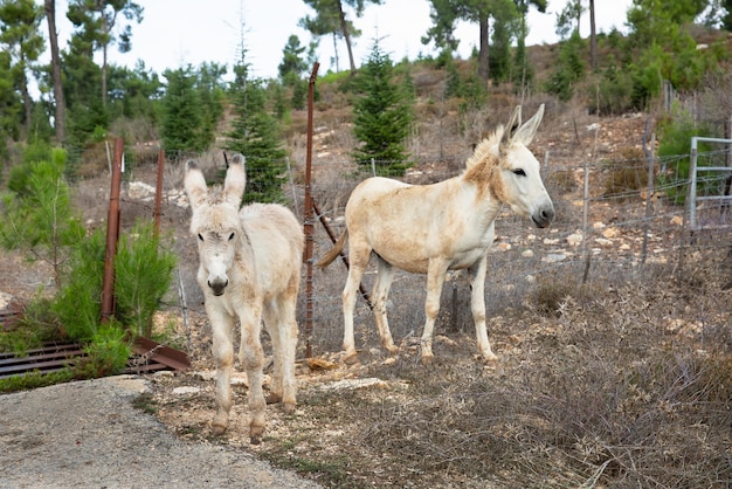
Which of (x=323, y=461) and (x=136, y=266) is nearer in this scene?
(x=323, y=461)

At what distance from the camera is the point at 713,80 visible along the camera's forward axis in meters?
18.0

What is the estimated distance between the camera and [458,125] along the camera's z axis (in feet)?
78.0

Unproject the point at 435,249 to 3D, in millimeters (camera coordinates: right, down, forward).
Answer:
(701, 53, 6809)

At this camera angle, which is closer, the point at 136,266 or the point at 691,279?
the point at 136,266

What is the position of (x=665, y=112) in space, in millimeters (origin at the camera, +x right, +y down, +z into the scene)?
(8610, -3776, 19391)

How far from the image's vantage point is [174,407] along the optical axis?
5473 millimetres

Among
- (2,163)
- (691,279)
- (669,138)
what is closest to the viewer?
(691,279)

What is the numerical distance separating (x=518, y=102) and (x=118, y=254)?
22.0m

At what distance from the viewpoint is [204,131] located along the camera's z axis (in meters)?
24.4

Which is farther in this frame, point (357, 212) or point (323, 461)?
point (357, 212)

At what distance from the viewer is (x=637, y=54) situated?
33.8m

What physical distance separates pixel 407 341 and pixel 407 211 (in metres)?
1.53

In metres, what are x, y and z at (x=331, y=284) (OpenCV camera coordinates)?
(-0.52, 0.61, 10.23)

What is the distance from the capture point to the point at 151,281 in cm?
706

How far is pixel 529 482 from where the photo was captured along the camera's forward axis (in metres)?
4.06

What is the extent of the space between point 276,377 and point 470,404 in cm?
181

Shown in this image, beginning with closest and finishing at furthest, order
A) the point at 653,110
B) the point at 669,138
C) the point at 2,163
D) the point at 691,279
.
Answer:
1. the point at 691,279
2. the point at 669,138
3. the point at 653,110
4. the point at 2,163

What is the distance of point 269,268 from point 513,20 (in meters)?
29.0

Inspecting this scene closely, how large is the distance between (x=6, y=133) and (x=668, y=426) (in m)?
36.0

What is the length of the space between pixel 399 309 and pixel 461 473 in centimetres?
479

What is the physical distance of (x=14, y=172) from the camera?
18547 millimetres

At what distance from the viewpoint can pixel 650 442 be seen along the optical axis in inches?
171
